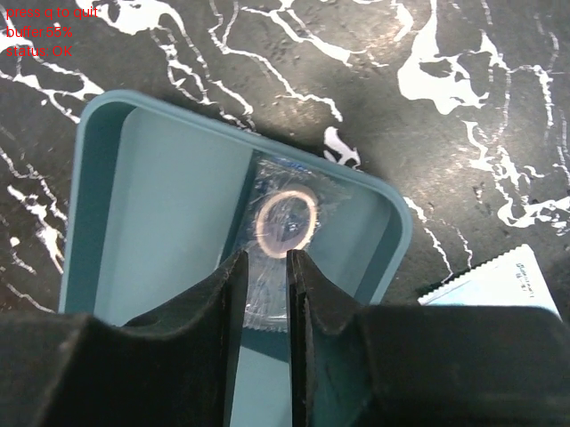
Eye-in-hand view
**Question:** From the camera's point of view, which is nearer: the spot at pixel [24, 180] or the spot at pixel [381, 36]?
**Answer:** spot at pixel [381, 36]

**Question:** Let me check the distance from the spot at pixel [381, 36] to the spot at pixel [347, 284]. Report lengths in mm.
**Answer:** 122

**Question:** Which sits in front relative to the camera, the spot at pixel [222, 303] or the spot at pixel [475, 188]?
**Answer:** spot at pixel [222, 303]

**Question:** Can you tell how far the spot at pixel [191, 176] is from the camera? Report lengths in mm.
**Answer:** 184

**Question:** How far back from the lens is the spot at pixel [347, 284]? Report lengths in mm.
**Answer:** 190

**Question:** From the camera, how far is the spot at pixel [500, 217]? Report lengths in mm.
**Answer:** 170

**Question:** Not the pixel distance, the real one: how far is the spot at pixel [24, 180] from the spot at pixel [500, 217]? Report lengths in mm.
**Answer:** 259

